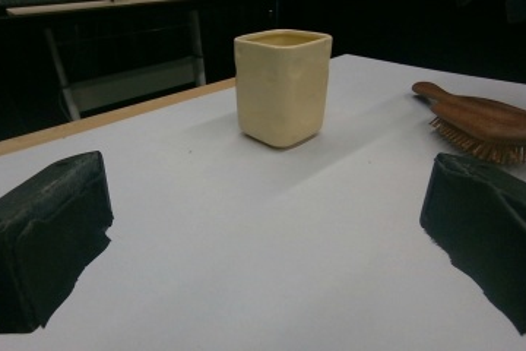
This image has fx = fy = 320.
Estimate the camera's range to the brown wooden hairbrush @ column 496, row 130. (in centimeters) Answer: 28.6 cm
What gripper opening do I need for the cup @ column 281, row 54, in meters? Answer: 0.098 m
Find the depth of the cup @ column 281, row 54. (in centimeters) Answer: 29.3 cm
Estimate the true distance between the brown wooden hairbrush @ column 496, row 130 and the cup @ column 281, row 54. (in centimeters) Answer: 20.7 cm
